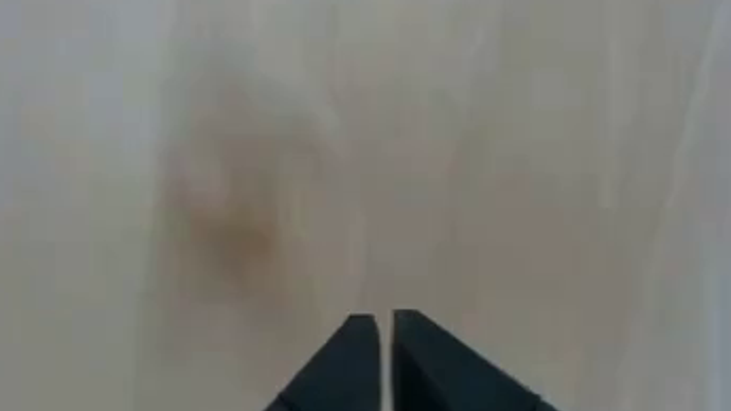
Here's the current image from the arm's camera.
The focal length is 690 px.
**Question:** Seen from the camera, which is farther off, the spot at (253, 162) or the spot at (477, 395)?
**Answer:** the spot at (253, 162)

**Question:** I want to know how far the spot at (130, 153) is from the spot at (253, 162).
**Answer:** 25 millimetres

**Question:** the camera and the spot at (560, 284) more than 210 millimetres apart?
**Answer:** no

